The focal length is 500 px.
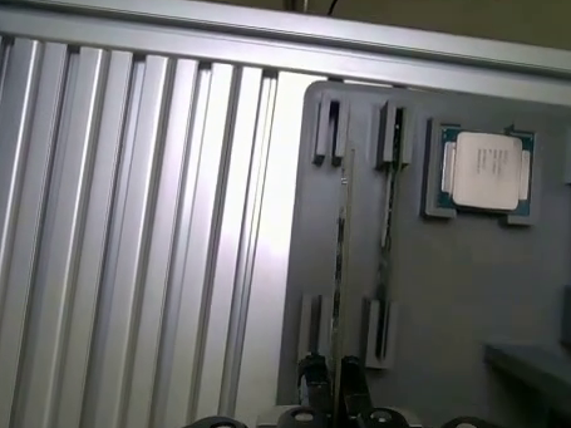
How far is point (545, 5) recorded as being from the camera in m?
1.198

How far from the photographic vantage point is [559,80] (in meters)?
0.308

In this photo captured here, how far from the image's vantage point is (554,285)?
28.2cm

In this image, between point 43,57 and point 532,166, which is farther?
point 43,57

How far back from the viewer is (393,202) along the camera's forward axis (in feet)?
0.901

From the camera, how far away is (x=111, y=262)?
0.290 meters

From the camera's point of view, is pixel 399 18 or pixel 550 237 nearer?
pixel 550 237

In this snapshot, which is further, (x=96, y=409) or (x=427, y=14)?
(x=427, y=14)

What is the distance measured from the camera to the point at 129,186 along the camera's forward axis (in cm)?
29.4

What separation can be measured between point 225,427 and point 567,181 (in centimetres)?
26.6

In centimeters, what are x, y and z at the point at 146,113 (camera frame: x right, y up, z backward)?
(-8.3, 6.0, -29.7)

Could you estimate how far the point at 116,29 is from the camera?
30.1 cm

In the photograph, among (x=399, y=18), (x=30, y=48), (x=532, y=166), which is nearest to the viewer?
(x=532, y=166)

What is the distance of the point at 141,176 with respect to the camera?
294 millimetres

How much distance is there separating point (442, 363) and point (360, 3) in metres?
1.089

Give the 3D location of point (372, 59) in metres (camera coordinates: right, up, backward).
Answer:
(0.052, 0.093, -0.301)

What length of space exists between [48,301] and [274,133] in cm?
16.5

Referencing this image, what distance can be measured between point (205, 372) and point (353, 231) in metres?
0.118

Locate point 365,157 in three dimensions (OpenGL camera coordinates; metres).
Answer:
(0.047, 0.033, -0.289)

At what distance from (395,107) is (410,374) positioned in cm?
15.0

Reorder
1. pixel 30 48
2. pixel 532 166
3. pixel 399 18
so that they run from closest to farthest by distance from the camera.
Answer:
pixel 532 166 → pixel 30 48 → pixel 399 18

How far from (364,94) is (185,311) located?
0.540 feet

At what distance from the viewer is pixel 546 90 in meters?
0.298
